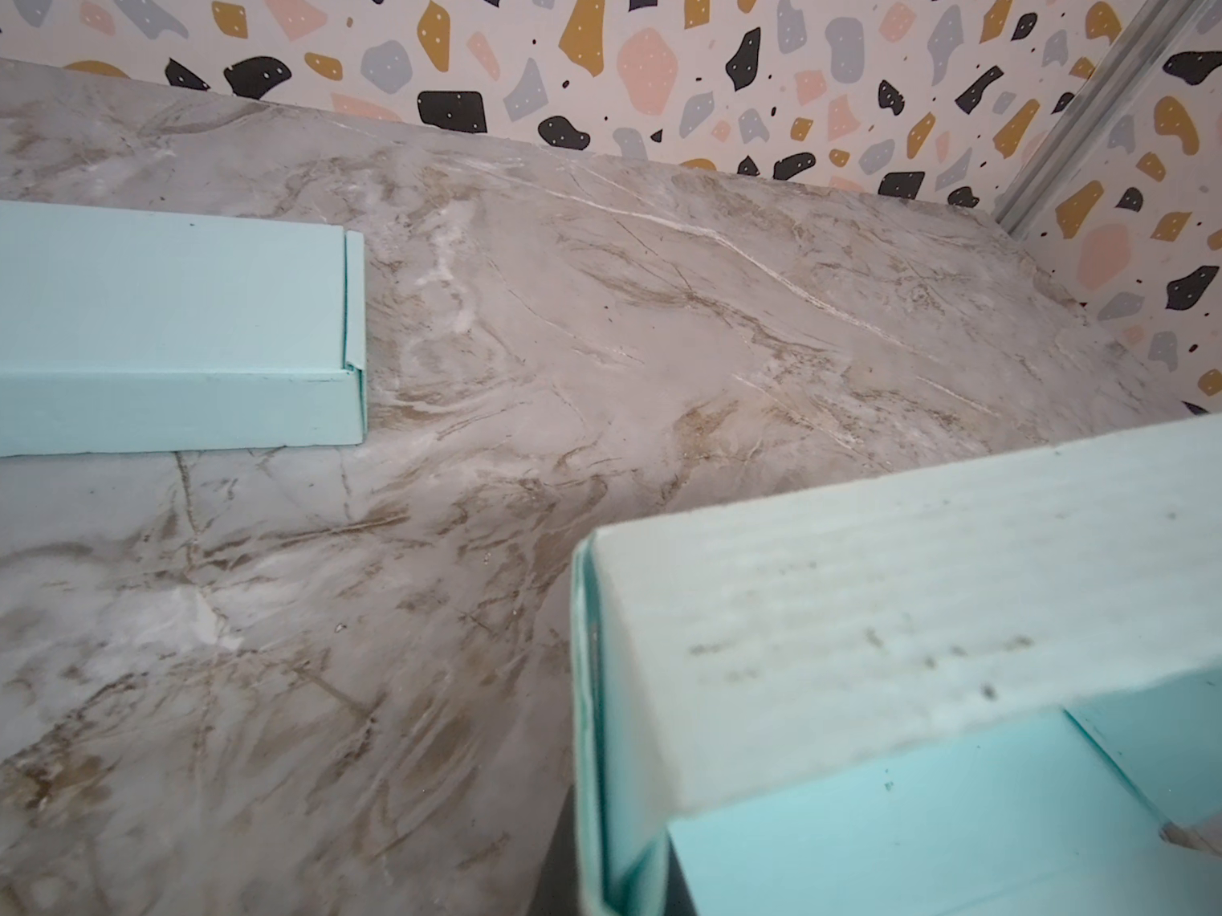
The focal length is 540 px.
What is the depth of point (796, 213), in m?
0.525
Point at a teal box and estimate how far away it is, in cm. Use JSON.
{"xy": [80, 329], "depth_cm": 21.2}
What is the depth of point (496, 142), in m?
0.465
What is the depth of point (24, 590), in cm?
19.6
